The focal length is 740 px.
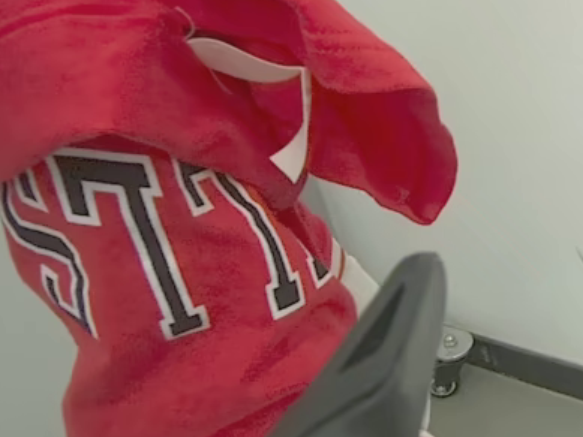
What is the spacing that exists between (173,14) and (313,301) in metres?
0.098

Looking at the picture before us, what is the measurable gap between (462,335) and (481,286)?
65 mm

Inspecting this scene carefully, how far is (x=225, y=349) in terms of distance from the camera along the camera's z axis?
0.251 metres

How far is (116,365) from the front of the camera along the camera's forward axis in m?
0.251

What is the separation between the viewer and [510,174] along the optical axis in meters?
0.669

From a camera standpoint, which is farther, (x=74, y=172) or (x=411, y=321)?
(x=74, y=172)

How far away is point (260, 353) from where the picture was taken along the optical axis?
25.2cm

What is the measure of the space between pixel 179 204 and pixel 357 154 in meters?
0.056

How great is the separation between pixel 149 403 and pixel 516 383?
2.107ft

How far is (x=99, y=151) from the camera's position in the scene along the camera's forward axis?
9.05 inches

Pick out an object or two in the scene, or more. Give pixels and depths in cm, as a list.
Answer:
- red garment (177, 368): 25.2 cm

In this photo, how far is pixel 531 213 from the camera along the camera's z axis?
67.7cm

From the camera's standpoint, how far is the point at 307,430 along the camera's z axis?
0.081m

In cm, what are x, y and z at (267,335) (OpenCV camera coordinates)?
(-0.7, 3.8, 25.2)

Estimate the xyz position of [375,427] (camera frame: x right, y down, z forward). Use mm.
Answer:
(9, 23, 83)

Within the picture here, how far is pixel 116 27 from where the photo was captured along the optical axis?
0.692 feet

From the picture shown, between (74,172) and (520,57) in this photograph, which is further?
(520,57)
